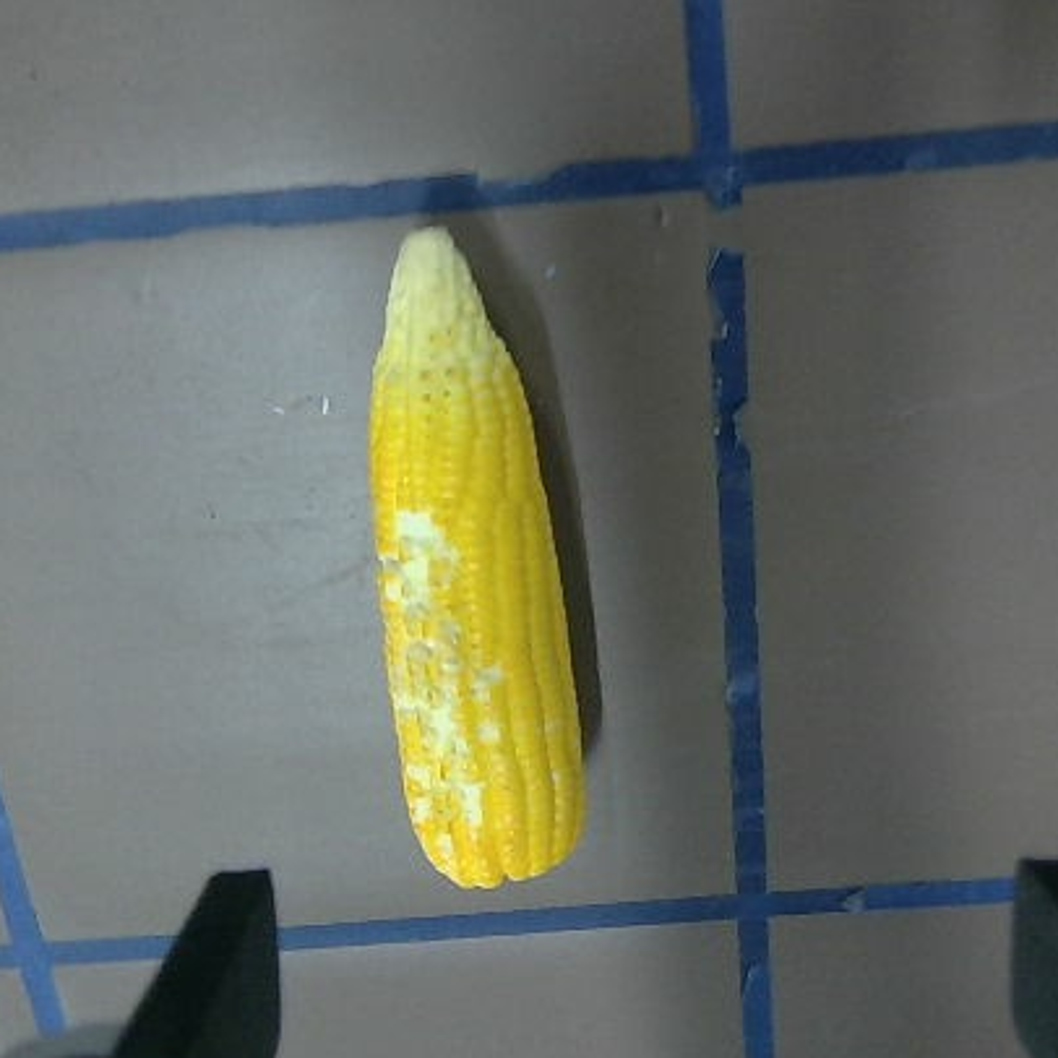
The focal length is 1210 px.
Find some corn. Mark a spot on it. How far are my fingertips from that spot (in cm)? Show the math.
Where the fingertips would meet: at (634, 894), depth ≈ 16.0 cm
Corn: at (486, 710), depth ≈ 31.6 cm
Ahead = object depth - fingertip depth = 31.6 - 16.0 = 15.6 cm
Right of the fingertips ≈ -2.7 cm
Down from the fingertips ≈ 0.8 cm
Straight-line distance = √(ahead² + right² + down²) = √(15.6² + (-2.7)² + 0.8²) = 15.9 cm
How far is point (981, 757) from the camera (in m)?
0.38
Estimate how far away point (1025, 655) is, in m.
0.36
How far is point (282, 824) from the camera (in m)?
0.39
